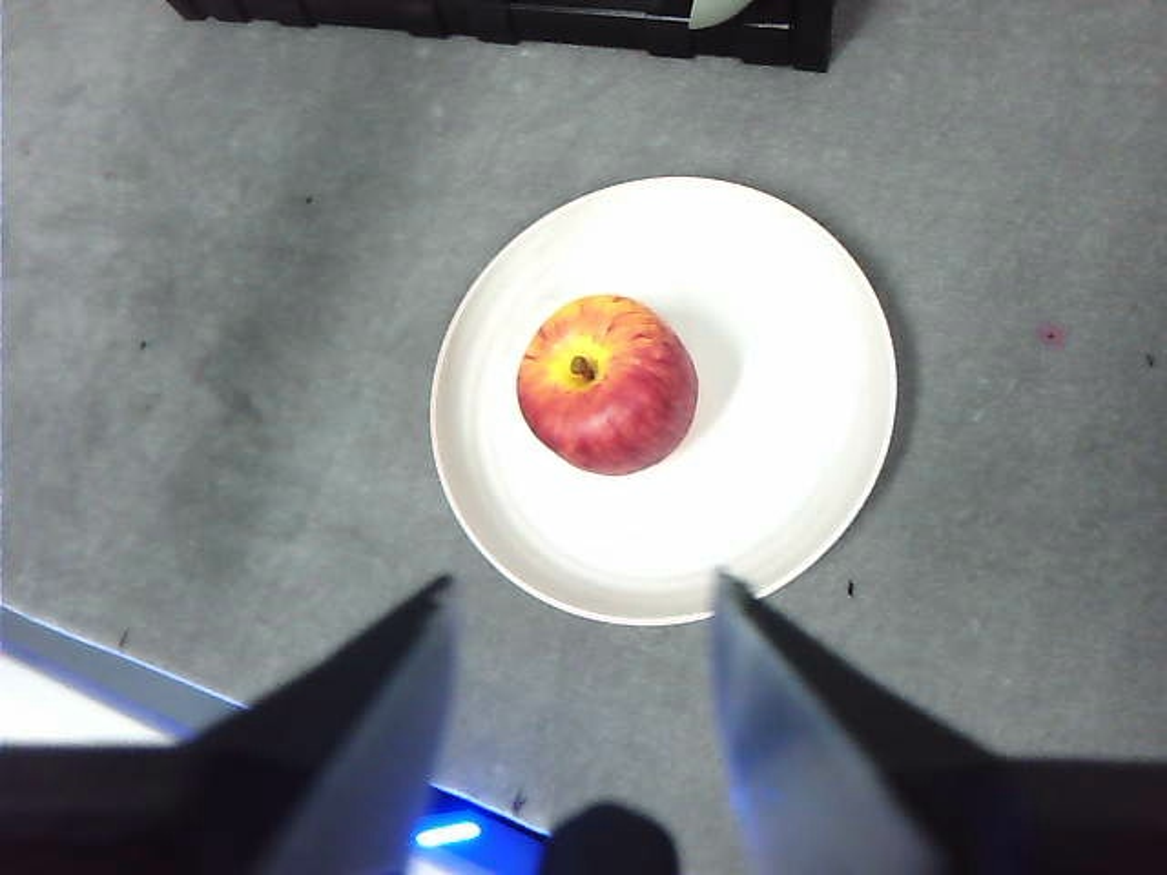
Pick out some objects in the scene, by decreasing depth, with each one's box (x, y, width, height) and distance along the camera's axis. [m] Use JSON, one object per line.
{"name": "white plate", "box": [430, 177, 465, 448], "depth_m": 0.367}
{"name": "red apple", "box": [518, 295, 180, 181], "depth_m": 0.315}

